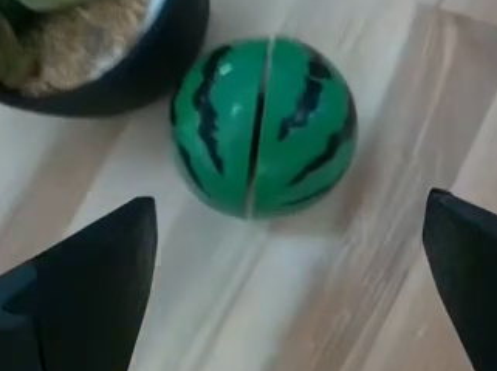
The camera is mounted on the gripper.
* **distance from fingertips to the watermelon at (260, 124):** 39 millimetres
